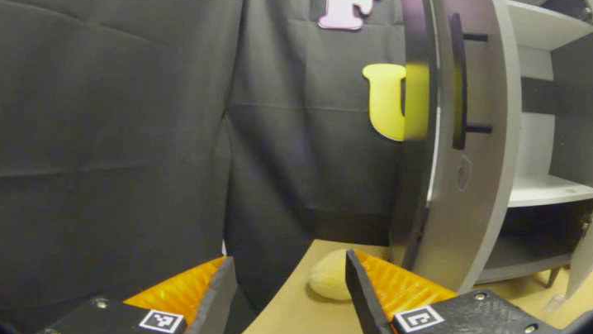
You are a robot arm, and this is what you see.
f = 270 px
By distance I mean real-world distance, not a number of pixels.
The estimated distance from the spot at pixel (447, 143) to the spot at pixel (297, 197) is 69.6 centimetres.
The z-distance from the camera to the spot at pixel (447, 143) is 36.1 centimetres.
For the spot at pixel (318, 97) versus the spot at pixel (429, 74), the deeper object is the spot at pixel (318, 97).
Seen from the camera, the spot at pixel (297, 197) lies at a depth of 99.8 centimetres.
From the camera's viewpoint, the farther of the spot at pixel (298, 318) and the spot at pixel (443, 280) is the spot at pixel (298, 318).
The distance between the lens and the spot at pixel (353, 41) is 90.9 centimetres.
